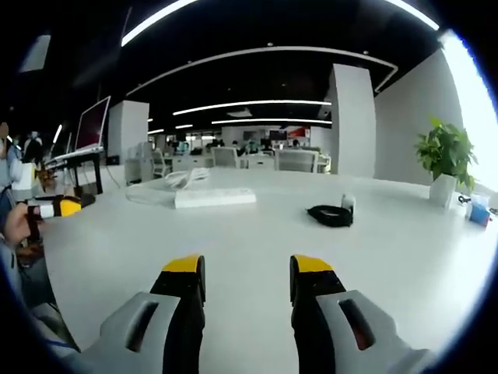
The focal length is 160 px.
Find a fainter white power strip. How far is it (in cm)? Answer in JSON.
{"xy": [223, 196], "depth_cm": 42.7}
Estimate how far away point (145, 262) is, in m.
0.17
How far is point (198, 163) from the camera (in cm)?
261.9
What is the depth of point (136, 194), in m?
0.50
